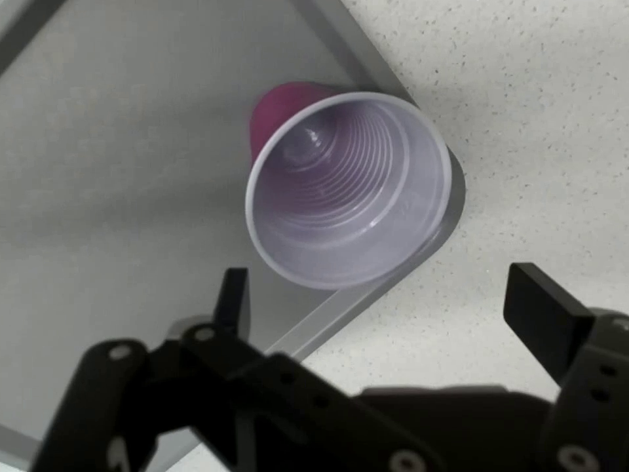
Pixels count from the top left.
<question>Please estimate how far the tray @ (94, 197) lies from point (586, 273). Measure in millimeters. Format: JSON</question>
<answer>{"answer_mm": 419}</answer>
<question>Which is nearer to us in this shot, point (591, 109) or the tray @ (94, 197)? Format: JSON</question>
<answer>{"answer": "tray @ (94, 197)"}</answer>
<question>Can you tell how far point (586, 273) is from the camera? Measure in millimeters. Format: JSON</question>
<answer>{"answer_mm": 449}</answer>
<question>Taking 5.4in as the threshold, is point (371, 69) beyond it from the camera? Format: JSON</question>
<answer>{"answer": true}</answer>
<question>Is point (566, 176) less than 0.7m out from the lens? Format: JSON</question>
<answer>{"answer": true}</answer>
